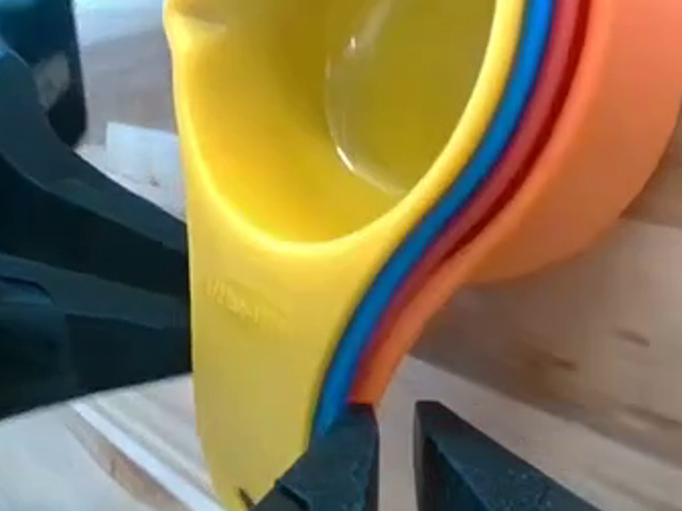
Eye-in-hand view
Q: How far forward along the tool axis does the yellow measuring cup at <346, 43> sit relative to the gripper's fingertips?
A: 5.2 cm
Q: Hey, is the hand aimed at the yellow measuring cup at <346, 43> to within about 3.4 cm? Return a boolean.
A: False
